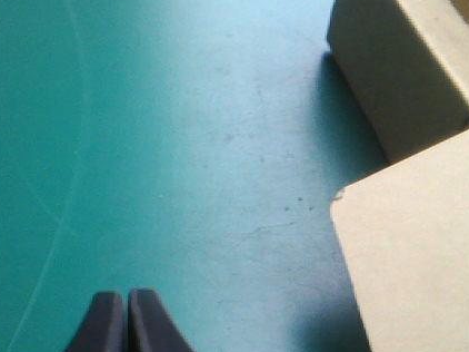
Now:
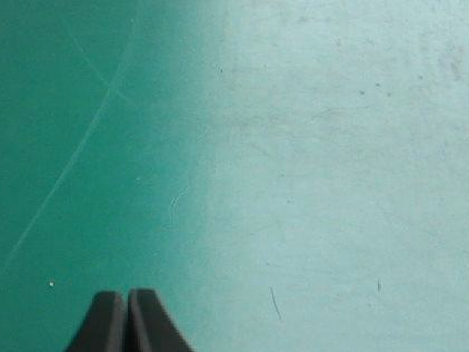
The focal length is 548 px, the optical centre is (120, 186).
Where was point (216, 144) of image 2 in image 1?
[159, 274]
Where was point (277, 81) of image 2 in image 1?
[210, 204]
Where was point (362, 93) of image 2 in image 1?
[286, 208]
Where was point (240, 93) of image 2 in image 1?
[178, 218]
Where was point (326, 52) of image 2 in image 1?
[252, 169]
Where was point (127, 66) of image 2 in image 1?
[73, 201]
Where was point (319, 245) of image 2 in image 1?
out of view
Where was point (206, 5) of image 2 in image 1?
[141, 130]
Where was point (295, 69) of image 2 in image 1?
[225, 189]
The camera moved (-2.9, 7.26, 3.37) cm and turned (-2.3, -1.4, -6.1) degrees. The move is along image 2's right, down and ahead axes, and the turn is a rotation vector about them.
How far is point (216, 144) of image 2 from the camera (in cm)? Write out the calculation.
In image 1: (159, 274)
Lens distortion: small
With the camera's turn undone = (159, 274) rotated by (2.3, 1.4, 6.1) degrees = (164, 256)
Parallax in y = 256 - 144 = 112 px
Pixels from centre = 256 - 186 = 70 px
Depth = (focal length * move down - pixels from centre * move ahead) / parallax = (548 * 7.26 - 70 * 3.37) / 112 = (3978.48 - 235.9) / 112 = 3742.58 / 112 = 33.4 cm
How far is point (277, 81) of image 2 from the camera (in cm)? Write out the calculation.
In image 1: (210, 204)
Lens distortion: small
With the camera's turn undone = (210, 204) rotated by (2.3, 1.4, 6.1) degrees = (222, 192)
Parallax in y = 192 - 81 = 111 px
Pixels from centre = 192 - 186 = 6 px
Depth = (focal length * move down - pixels from centre * move ahead) / parallax = (548 * 7.26 - 6 * 3.37) / 111 = (3978.48 - 20.22) / 111 = 3958.26 / 111 = 35.7 cm
